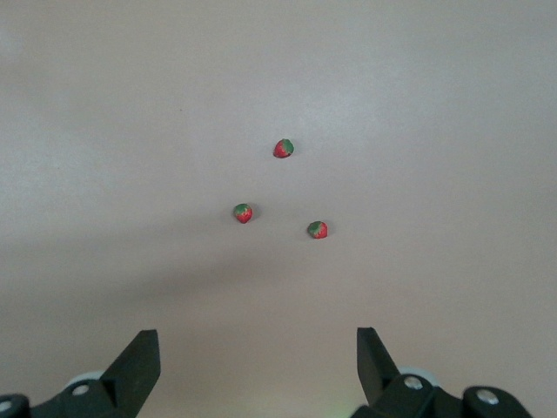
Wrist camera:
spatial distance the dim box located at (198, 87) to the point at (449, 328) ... no dim box in view
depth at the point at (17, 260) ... 64 cm
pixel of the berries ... (318, 230)
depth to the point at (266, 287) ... 65 cm
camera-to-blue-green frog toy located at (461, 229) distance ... can't see any blue-green frog toy
